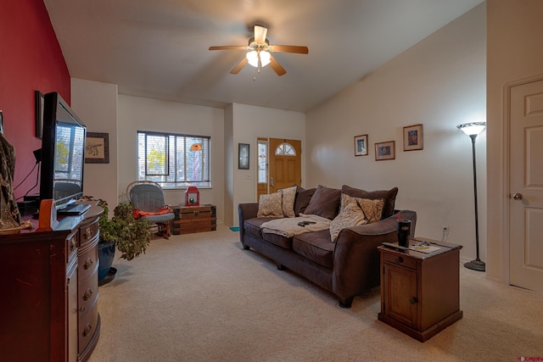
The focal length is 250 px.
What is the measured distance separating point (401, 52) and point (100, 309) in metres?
5.20

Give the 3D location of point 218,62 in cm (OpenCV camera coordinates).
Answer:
(-83, -186, 397)

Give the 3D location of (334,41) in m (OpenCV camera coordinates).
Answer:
(0.93, -2.05, 3.72)

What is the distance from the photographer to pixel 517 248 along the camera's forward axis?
2568 millimetres

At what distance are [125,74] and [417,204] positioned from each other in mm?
5046

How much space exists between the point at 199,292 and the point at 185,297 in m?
0.15

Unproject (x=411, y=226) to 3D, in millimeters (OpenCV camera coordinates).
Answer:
(1417, 462, 2561)

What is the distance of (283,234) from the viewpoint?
2842mm

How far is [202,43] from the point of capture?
11.5 ft

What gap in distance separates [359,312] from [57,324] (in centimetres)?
202

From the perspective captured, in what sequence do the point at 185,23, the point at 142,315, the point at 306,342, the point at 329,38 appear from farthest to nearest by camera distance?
the point at 329,38
the point at 185,23
the point at 142,315
the point at 306,342

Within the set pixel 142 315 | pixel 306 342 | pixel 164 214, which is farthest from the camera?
pixel 164 214

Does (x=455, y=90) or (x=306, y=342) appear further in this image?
(x=455, y=90)

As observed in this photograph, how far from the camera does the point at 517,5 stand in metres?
2.54

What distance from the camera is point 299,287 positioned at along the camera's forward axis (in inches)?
103

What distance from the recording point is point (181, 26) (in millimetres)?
3143

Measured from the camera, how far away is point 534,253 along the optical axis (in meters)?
2.46

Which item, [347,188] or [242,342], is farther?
[347,188]

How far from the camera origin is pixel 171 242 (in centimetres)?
431

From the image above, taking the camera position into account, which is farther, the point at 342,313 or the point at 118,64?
the point at 118,64

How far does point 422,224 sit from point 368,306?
2332 millimetres

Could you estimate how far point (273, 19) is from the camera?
3.15m

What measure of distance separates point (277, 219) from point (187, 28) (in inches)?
106
